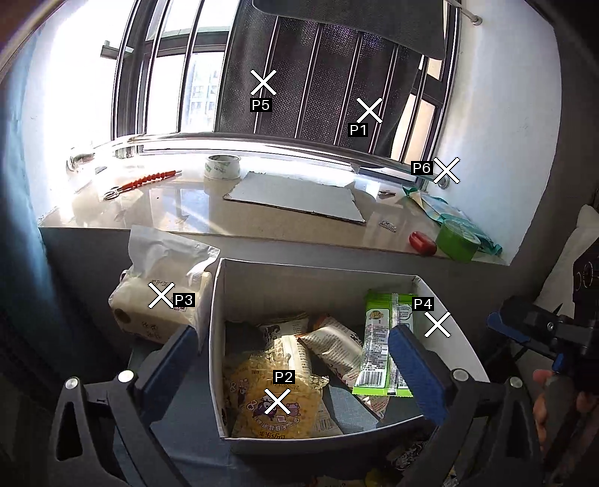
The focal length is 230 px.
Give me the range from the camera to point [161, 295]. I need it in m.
0.250m, roughly.
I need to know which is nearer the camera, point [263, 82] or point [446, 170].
Closer: point [263, 82]
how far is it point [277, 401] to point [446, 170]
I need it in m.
Just about 0.973m.
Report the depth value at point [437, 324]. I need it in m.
Depth: 0.266m.
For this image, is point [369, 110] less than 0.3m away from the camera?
No
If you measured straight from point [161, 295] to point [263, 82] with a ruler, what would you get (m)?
Approximately 0.636m.
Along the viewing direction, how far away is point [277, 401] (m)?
0.193m from the camera.
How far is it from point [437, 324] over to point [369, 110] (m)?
They're about 0.664m apart.
